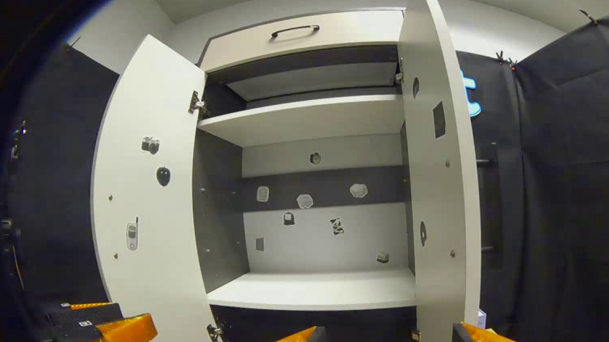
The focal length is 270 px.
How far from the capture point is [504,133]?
833 mm

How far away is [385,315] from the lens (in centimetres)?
63.9

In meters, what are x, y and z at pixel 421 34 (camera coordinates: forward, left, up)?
(0.290, -0.139, 0.228)

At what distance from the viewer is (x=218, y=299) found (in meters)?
0.482

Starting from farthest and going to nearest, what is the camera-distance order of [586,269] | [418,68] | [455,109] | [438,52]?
[586,269]
[418,68]
[438,52]
[455,109]

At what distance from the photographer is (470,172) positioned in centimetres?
18.7

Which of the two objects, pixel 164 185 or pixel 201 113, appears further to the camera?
pixel 201 113

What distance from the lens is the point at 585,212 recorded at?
1.446 feet

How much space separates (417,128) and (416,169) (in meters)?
0.075

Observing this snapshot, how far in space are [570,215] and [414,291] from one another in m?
0.696

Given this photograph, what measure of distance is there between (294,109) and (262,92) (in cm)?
28.3

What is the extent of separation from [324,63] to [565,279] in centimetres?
112.3

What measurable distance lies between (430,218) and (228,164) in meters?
0.590

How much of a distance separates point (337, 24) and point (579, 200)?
96.5 cm

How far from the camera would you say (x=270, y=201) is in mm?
781

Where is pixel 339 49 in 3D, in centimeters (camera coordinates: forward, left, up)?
(54.8, -5.7, 32.8)

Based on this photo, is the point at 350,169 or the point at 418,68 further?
the point at 350,169

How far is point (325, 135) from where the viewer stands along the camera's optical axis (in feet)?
2.494

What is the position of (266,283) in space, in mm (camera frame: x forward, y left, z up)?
(591, 113, -309)

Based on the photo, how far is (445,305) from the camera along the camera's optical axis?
8.69 inches

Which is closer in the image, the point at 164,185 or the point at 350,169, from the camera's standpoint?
the point at 164,185

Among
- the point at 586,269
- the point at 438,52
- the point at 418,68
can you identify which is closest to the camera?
the point at 438,52

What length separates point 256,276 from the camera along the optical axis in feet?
2.199
